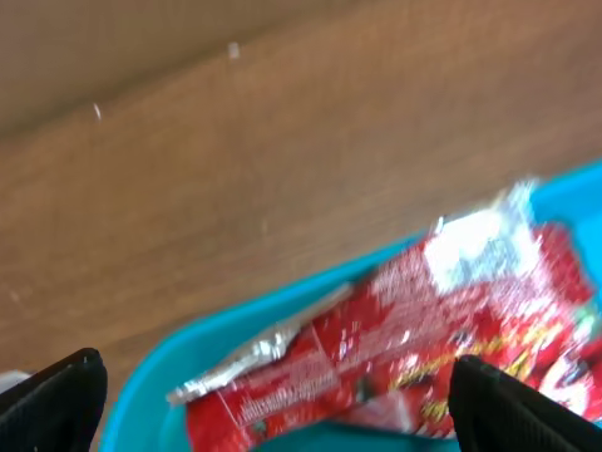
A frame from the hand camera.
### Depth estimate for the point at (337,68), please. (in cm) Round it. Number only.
24

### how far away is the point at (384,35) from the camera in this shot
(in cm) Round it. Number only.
24

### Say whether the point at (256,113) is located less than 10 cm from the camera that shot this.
nope

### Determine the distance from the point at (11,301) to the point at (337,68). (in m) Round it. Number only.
0.22

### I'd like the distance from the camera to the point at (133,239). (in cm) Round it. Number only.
21

